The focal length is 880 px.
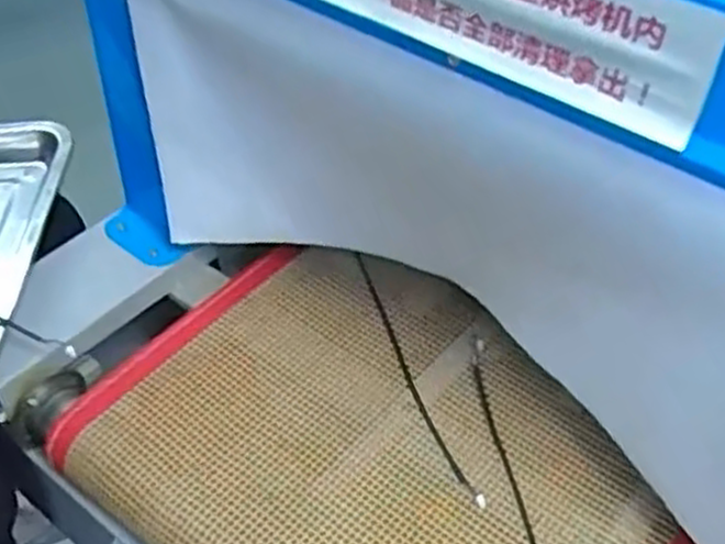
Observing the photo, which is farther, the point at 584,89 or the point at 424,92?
the point at 424,92

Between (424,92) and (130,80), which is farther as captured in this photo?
(130,80)

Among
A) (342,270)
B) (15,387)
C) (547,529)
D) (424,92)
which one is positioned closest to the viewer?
(424,92)

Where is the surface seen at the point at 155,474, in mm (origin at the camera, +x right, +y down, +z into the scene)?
(-144, 140, 596)

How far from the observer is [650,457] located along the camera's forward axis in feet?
1.870

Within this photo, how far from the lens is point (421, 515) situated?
56.7cm

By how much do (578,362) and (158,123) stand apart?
0.361m

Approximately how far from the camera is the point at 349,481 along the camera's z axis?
0.589 m

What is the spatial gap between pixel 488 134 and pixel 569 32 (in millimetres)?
104

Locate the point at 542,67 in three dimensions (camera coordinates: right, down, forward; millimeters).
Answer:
(80, -91, 399)

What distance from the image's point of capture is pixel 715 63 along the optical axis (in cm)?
34.9

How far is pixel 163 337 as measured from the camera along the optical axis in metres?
0.650

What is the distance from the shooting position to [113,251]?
0.723 m

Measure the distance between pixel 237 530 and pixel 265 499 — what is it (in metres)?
0.027

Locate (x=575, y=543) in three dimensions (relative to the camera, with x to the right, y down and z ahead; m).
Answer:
(0.133, 0.171, 0.550)

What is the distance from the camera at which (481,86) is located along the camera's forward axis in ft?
1.419

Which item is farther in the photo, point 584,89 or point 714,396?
point 714,396

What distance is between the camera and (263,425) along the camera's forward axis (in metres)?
0.619

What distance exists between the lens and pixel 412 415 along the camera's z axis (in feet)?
2.033

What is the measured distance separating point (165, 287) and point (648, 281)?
1.272 ft

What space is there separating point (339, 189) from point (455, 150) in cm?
12.6

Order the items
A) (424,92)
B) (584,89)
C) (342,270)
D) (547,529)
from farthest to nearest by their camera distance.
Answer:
(342,270) → (547,529) → (424,92) → (584,89)

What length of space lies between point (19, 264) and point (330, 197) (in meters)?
0.262
